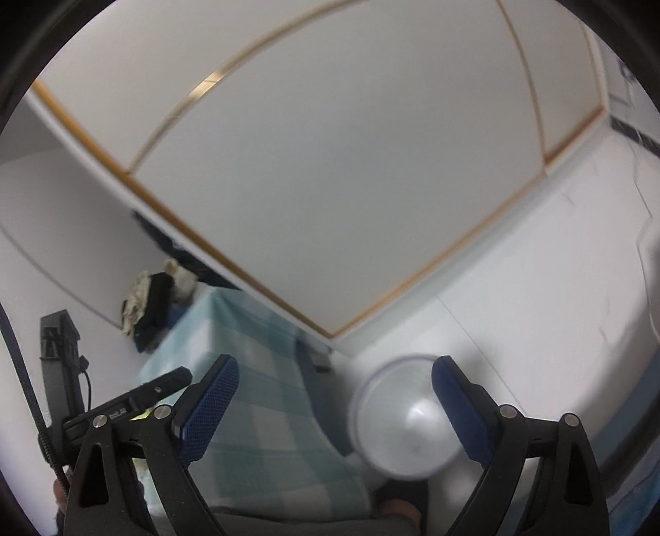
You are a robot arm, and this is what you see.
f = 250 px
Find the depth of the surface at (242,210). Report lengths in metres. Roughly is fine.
0.36 meters

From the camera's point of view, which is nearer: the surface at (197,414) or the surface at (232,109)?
the surface at (197,414)

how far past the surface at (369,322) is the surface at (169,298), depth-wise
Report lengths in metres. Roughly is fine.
0.79 meters

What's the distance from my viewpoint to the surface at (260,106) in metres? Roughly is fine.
0.27 meters

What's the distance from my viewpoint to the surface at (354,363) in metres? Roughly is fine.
0.69 meters

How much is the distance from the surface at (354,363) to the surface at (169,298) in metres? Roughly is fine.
1.34 meters

